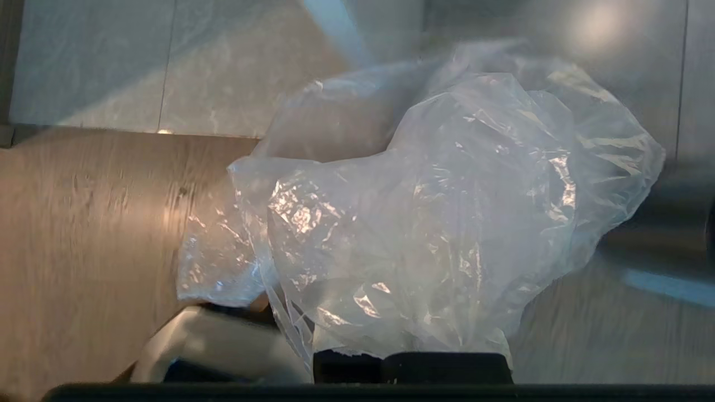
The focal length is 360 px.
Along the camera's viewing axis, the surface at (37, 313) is 1089 mm out.
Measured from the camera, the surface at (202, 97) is 988 mm away.
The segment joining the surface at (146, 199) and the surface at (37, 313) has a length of 516 mm.
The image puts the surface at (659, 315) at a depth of 690 mm.
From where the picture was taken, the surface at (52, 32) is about 1150 mm away.
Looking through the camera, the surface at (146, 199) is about 1013 mm away.
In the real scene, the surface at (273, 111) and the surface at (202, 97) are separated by 226 mm, point to point.
